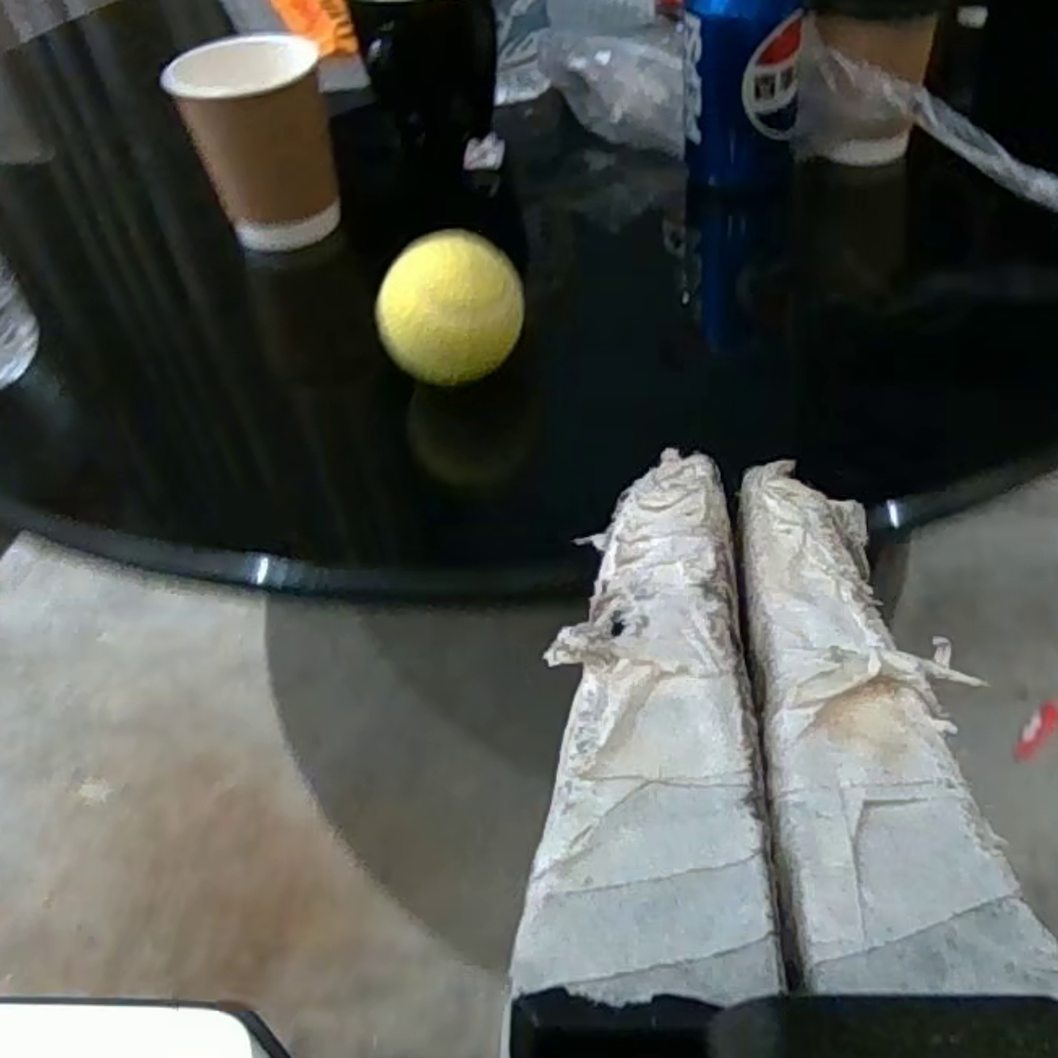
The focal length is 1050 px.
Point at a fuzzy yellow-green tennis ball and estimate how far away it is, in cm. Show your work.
Pixel: (450, 302)
Endpoints: (397, 363), (503, 256)
Apparent size = √((503 − 397)² + (363 − 256)²) = 151 px
Real size ≈ 6.8 cm
Depth = focal length × real size / apparent size = 1050 × 6.8 / 151 = 47.3 cm
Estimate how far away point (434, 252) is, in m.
0.46
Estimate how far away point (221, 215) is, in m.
0.63
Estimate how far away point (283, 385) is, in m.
0.51
